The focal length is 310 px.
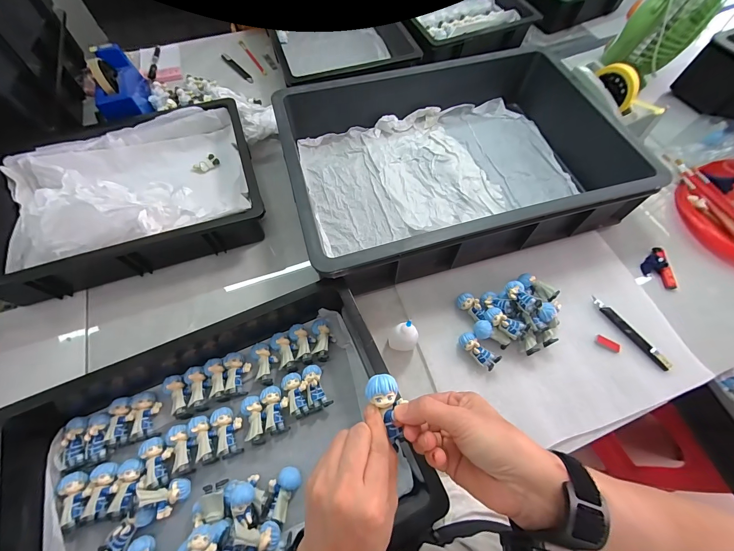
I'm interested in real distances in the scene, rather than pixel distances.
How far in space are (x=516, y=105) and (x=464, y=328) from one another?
0.577m

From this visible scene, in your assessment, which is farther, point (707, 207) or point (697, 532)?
point (707, 207)

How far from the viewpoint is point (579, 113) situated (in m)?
0.608

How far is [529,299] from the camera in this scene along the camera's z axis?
458 millimetres

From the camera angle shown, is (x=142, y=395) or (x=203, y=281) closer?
(x=142, y=395)

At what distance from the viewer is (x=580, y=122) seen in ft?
1.997

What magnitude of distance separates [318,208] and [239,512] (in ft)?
1.562

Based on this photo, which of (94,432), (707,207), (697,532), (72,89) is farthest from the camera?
(72,89)

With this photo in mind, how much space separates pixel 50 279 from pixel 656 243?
1.054 meters

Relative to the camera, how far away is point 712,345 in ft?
1.821

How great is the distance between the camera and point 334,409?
452 millimetres

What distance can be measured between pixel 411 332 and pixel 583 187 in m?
0.489

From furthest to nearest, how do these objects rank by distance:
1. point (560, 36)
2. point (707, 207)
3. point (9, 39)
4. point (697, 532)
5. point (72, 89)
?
point (560, 36) → point (72, 89) → point (707, 207) → point (9, 39) → point (697, 532)

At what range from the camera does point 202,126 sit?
629 millimetres

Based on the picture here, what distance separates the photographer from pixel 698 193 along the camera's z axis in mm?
619

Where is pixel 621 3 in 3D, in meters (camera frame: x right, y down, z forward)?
(0.751, -0.800, 0.917)

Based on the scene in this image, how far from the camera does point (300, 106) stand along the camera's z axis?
23.83 inches

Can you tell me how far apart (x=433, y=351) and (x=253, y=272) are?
1.128ft

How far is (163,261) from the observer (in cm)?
53.8

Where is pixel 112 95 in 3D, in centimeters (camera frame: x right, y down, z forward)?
(-49.1, -34.7, 60.2)

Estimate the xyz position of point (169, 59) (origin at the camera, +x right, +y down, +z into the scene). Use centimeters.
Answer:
(-50.4, -55.2, 79.5)

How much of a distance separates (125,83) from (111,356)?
53.6 centimetres
